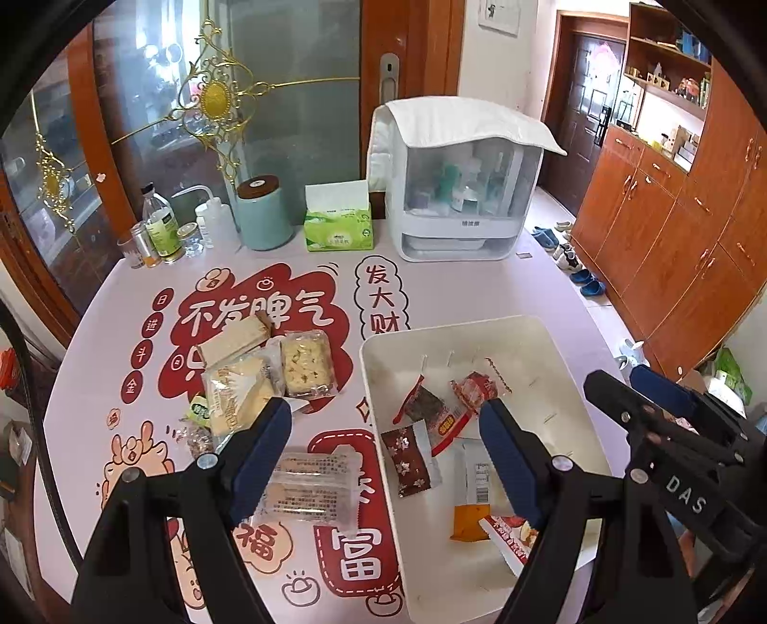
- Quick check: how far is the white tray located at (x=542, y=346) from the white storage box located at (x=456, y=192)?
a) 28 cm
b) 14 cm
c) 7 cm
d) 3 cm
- a
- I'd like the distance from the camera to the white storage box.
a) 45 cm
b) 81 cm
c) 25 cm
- a
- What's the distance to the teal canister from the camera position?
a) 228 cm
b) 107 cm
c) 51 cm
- c
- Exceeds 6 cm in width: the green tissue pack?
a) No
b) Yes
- b
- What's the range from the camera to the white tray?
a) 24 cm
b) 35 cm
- b
